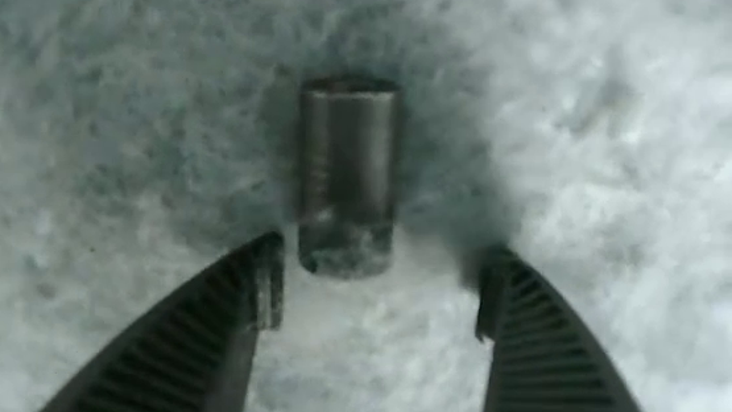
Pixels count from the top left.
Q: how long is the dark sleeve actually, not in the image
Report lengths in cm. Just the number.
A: 3.7
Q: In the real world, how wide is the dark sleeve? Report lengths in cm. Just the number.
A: 1.8
